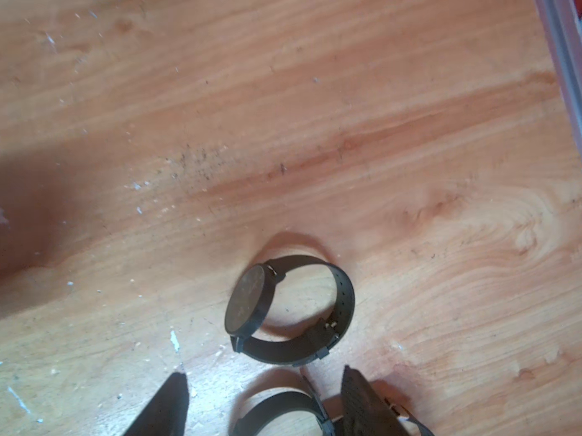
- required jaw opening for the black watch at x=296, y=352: 2.8 inches
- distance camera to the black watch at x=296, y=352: 6.6 inches
